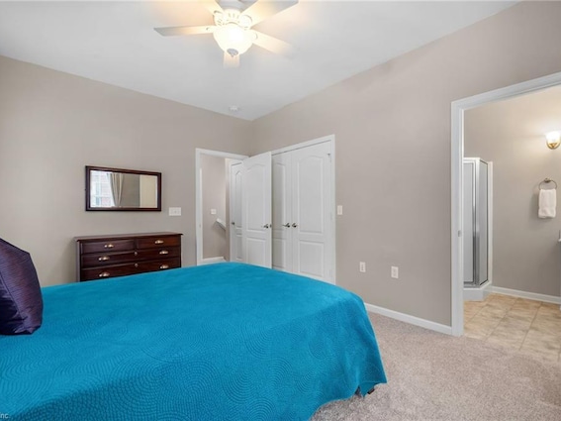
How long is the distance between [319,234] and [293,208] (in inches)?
23.3

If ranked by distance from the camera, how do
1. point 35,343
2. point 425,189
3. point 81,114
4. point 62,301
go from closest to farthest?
1. point 35,343
2. point 62,301
3. point 425,189
4. point 81,114

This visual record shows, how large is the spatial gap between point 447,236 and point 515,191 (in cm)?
209

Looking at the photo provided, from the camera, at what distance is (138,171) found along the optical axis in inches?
147

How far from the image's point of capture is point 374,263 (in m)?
3.15

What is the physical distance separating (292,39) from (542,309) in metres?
4.00

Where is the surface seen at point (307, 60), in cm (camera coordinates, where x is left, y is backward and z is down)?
(-28, -299, -157)

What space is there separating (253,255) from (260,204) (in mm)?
837

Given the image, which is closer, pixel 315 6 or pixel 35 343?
pixel 35 343

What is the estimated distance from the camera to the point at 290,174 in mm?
4204

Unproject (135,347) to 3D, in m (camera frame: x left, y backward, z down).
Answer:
(0.51, -1.04, 0.48)

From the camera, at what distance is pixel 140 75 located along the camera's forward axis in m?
3.35

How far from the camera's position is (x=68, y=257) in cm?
329

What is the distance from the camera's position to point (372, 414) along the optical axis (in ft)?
5.08

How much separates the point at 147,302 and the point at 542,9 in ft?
10.9

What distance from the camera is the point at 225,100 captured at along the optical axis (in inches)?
160

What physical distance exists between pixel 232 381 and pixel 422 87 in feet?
9.61

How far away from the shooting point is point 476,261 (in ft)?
12.0

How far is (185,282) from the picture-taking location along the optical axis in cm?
192

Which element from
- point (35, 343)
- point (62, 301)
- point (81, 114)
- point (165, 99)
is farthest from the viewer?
point (165, 99)

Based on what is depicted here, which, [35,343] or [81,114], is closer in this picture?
[35,343]

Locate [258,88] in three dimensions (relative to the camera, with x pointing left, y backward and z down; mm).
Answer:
(273, -3686, -1559)

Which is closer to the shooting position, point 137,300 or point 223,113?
point 137,300
